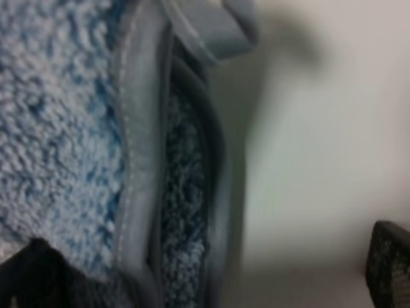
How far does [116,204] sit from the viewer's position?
82mm

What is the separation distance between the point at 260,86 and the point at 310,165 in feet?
0.080

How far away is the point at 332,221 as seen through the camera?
106mm

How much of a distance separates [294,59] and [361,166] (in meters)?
0.033

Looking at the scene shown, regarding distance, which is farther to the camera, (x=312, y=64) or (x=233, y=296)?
(x=233, y=296)

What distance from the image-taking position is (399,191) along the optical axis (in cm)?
10.3

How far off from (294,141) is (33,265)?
0.223 ft

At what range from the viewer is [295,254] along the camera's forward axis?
11.0cm

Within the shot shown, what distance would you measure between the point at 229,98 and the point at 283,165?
0.074ft

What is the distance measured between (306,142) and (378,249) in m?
0.035

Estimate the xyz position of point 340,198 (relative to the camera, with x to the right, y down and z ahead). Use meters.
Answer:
(0.035, 0.012, 0.104)

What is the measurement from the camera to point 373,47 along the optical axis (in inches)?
3.61

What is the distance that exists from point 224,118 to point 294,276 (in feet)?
0.167

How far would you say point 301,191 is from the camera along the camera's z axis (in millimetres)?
104

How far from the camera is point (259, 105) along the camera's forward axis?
0.098 m

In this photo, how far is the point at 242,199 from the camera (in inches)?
4.20

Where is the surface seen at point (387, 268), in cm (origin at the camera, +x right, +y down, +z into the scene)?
(4.6, 2.9, 10.1)

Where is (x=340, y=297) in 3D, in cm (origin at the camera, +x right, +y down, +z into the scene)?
(3.9, 4.2, 11.6)

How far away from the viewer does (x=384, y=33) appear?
91mm
